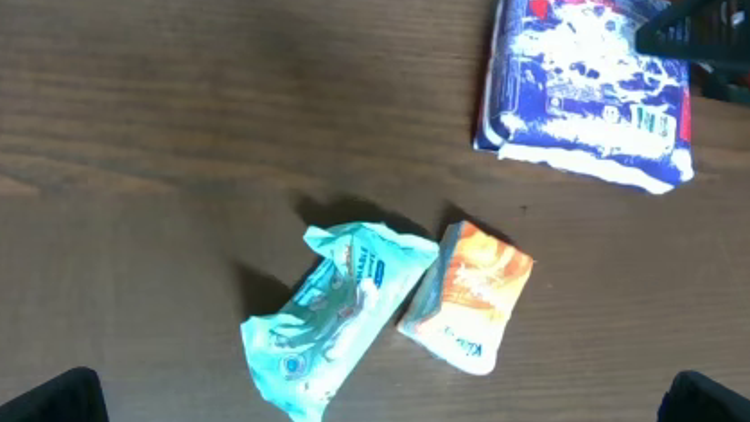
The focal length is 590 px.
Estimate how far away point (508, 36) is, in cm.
34.8
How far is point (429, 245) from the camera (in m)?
0.337
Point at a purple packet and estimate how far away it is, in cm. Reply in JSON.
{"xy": [584, 99], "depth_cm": 34.1}
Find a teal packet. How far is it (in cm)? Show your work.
Pixel: (305, 342)
Endpoints: (266, 398), (383, 226)
Size in pixels = sqrt((383 - 266)^2 + (398 - 226)^2) = 208 px
Actual size ≈ 10.7 cm
Distance = focal length * actual size / size in pixels = 590 * 10.7 / 208 = 30.4 cm
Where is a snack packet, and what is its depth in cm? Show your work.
Pixel: (456, 318)
Endpoints: (442, 355), (499, 241)
Size in pixels = sqrt((499 - 442)^2 + (355 - 241)^2) = 127 px
Actual size ≈ 7.2 cm
Distance = focal length * actual size / size in pixels = 590 * 7.2 / 127 = 33.4 cm
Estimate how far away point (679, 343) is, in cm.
37.9
